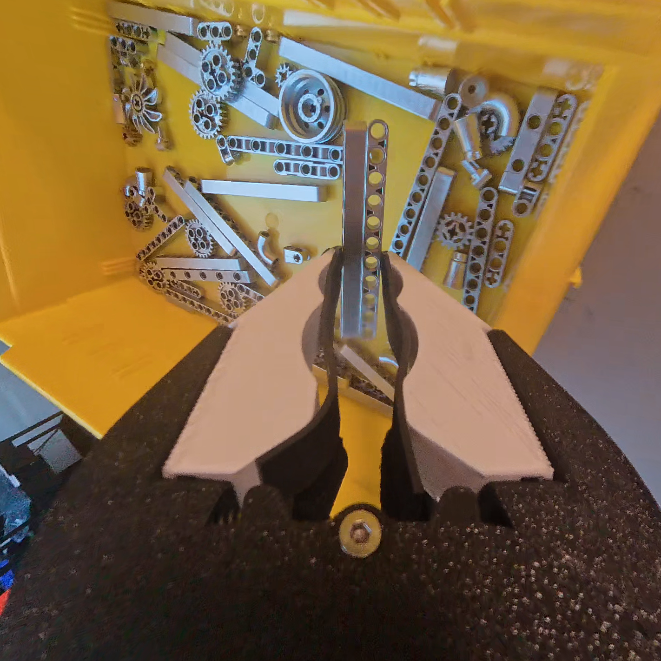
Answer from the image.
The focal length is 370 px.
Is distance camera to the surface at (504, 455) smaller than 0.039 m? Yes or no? No.
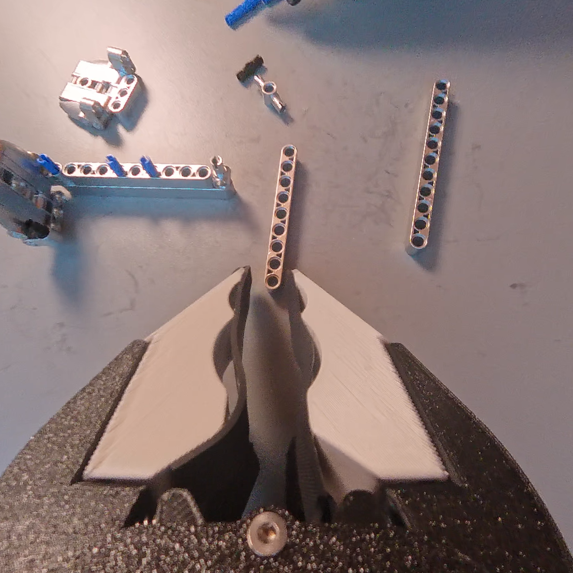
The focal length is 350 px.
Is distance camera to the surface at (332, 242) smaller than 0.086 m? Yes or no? No.
